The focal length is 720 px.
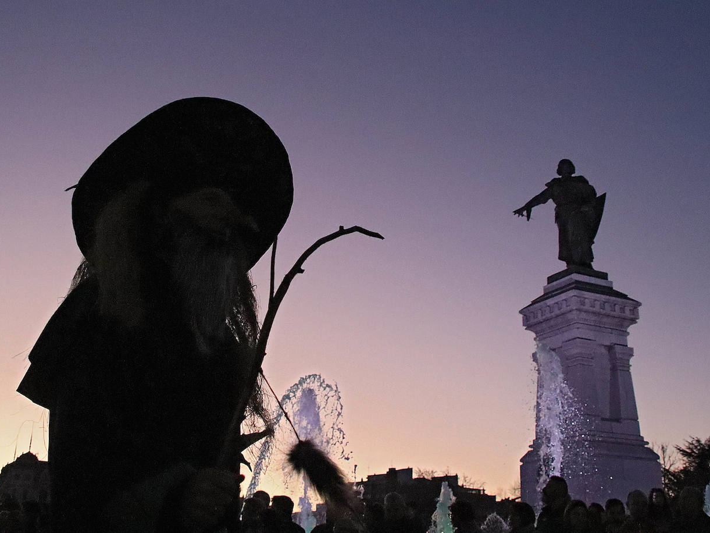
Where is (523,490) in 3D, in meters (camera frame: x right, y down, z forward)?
(3.66, 4.89, 15.79)

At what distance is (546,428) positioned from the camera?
1601cm

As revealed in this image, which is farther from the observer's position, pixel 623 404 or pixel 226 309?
pixel 623 404

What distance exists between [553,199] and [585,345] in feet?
15.2

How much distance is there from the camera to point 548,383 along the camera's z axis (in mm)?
16523

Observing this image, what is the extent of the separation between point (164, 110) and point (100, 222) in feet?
1.33

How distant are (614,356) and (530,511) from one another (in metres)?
10.3

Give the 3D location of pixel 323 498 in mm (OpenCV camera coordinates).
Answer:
(-77, 566, 1761)

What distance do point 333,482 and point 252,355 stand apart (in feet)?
1.27

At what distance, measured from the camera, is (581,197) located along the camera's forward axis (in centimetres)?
1836

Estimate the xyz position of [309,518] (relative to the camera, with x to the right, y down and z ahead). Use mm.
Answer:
(-1126, 6154, 17678)

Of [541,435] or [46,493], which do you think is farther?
[541,435]

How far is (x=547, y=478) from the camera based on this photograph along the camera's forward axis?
50.2ft

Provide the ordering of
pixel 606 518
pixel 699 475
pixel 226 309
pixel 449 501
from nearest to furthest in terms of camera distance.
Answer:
pixel 226 309 → pixel 606 518 → pixel 699 475 → pixel 449 501

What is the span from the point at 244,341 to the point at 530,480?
14944mm

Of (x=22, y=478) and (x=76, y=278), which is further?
(x=22, y=478)

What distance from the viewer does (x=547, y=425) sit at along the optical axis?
52.4 ft

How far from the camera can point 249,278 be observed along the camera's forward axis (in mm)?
2173

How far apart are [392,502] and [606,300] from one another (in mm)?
11614

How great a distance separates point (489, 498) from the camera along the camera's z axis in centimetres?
4417

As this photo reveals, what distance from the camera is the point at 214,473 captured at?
144 centimetres

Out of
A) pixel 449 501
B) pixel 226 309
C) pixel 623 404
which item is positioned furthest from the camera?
pixel 449 501

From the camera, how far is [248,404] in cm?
194
